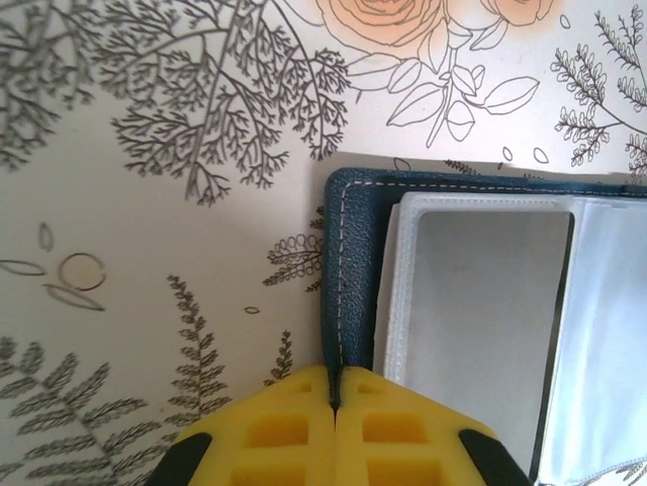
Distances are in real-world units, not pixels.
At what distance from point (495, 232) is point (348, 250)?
40 mm

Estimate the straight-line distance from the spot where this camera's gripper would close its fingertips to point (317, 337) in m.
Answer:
0.01

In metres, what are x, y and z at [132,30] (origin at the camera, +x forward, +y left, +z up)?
(0.070, 0.035, 0.038)

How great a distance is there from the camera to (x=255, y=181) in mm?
83

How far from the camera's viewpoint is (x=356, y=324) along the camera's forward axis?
0.10 meters

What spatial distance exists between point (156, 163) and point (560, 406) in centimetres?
14.0

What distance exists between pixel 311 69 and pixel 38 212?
2.32 inches

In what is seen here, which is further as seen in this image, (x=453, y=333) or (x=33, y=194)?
(x=453, y=333)

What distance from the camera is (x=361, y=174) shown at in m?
0.09

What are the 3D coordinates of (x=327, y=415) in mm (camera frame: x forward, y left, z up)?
(69, 0, -30)

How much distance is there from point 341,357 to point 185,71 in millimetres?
70

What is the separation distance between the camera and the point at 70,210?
2.77 inches

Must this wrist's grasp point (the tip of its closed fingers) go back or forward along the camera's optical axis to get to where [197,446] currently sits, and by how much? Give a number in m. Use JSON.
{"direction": "back", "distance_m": 0.034}

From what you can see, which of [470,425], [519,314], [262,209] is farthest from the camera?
[519,314]

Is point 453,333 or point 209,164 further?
point 453,333

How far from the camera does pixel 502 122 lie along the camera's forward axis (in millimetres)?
106

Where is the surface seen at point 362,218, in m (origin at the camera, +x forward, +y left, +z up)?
(0.091, -0.008, 0.006)

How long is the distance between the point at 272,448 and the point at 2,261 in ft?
0.18

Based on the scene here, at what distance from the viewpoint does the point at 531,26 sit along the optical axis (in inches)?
4.12

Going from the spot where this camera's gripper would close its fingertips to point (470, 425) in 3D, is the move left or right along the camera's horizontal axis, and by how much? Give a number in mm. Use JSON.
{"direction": "right", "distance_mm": 22}

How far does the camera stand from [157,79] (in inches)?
2.85

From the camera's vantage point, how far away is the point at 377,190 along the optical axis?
0.09 meters

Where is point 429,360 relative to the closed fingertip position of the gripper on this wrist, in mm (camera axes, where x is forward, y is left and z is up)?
(7, -24, 4)

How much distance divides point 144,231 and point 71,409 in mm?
38

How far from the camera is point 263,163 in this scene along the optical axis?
0.272ft

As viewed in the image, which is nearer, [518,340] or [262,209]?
[262,209]

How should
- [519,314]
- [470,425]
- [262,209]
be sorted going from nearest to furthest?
[470,425], [262,209], [519,314]
